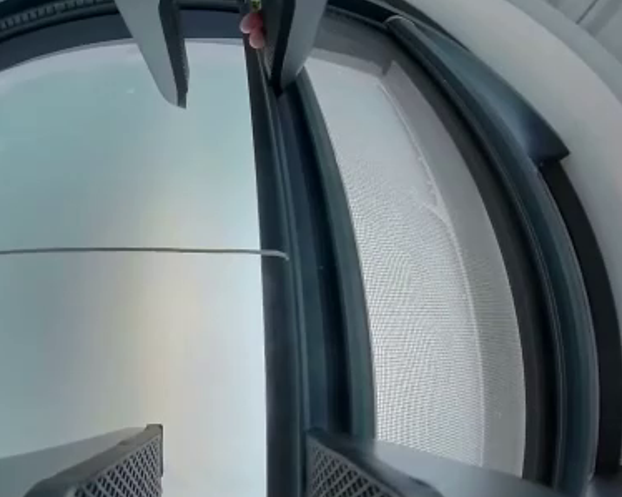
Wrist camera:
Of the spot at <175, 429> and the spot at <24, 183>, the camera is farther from the spot at <24, 183>.
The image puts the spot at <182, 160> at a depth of 20.1 cm.
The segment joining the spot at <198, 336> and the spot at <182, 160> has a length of 15.4 cm.
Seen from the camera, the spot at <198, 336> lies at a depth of 14.6 cm.
